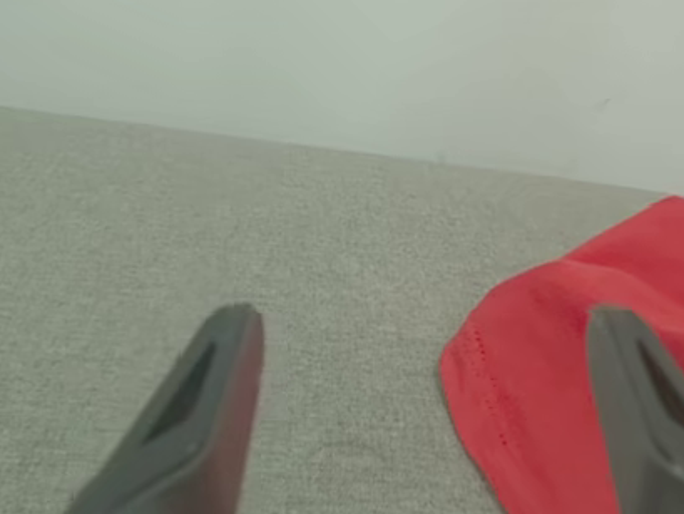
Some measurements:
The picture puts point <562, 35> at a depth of 24.4 inches.
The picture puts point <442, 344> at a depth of 11.4 inches.
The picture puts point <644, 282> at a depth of 11.7 inches.
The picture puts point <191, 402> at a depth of 3.6 inches.
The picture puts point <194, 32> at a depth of 24.3 inches.
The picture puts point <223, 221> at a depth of 13.9 inches.
